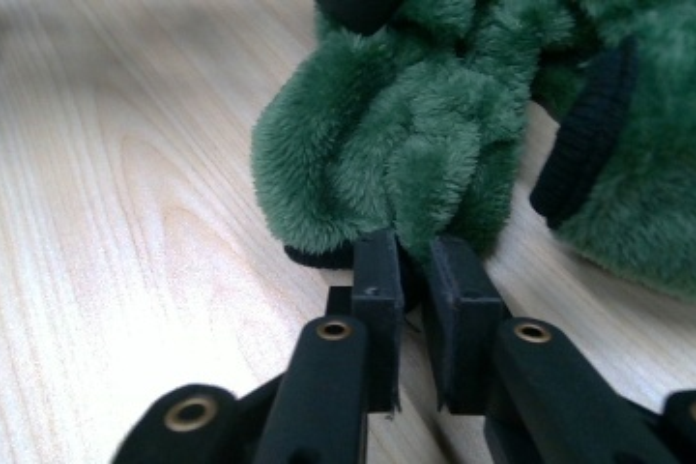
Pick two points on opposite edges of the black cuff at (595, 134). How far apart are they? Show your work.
True size ≈ 1.3 cm
Opposite edges: (563, 118), (615, 145)
Size in pixels = √((615 - 563)² + (145 - 118)²) = 59 px
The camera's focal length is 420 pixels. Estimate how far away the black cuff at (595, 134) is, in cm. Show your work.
Depth = focal length × true size / size in pixels = 420 × 1.3 / 59 = 9.3 cm
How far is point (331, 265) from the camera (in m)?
0.115
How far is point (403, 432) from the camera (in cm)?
9.8
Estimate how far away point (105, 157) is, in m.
0.156
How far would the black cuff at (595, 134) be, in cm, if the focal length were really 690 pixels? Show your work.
Depth = focal length × true size / size in pixels = 690 × 1.3 / 59 = 15.2 cm
